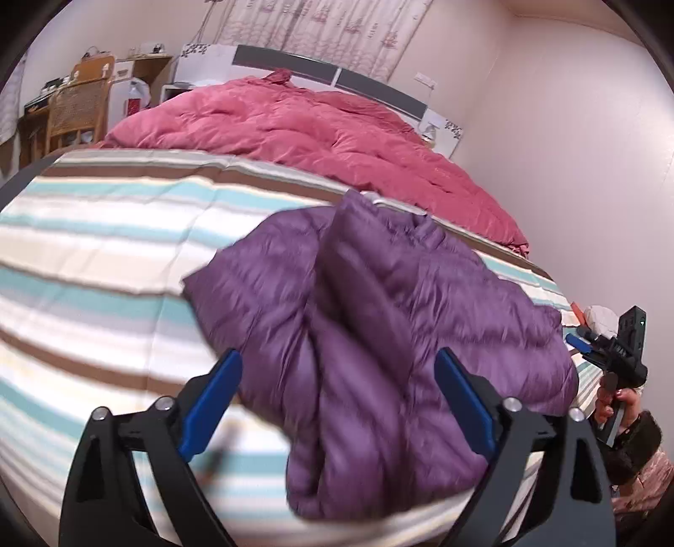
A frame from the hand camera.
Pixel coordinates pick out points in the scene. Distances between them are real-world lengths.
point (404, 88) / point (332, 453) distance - 2.72 m
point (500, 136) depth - 1.71 m
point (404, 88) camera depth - 1.91 m
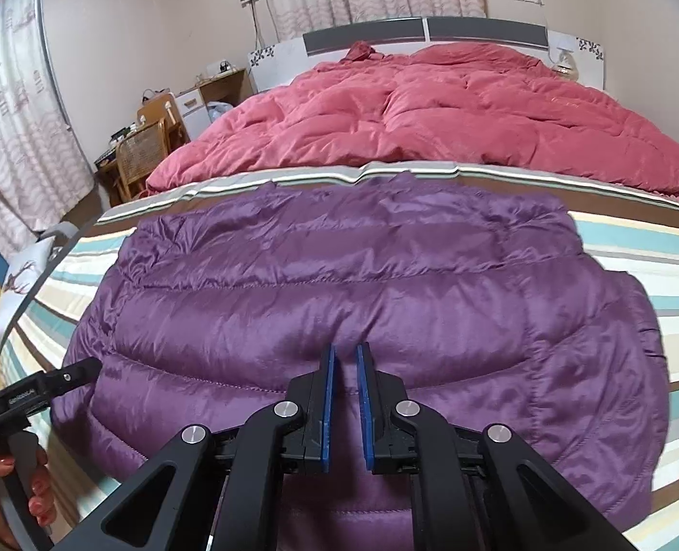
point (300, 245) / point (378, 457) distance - 0.14 m
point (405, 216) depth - 0.20 m
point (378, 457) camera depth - 0.06 m
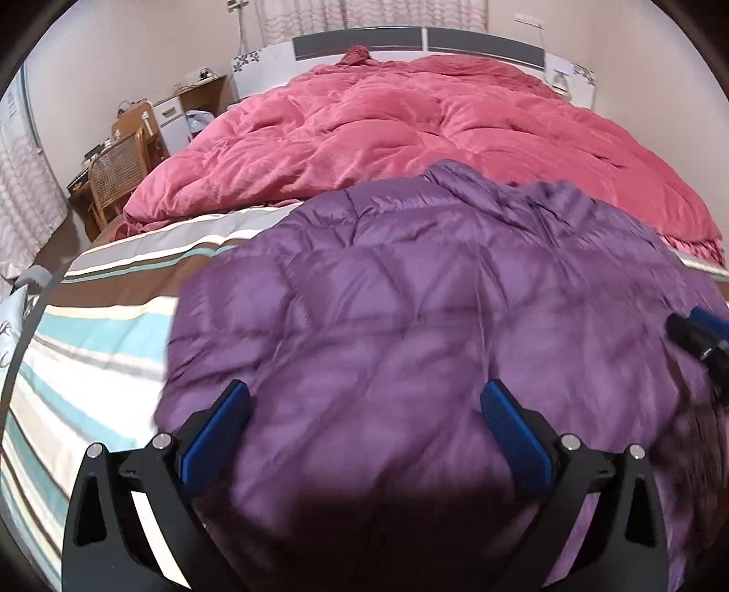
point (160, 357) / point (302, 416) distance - 0.14 m
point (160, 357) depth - 0.17 m
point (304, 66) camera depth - 1.44 m
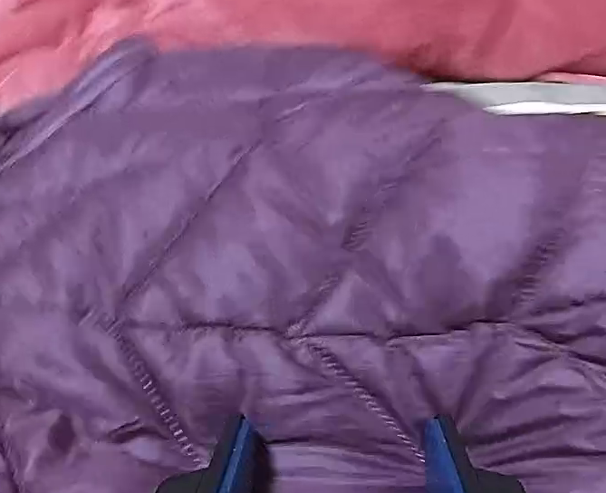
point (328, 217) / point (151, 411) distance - 0.07 m
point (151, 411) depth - 0.11 m
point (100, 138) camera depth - 0.21 m
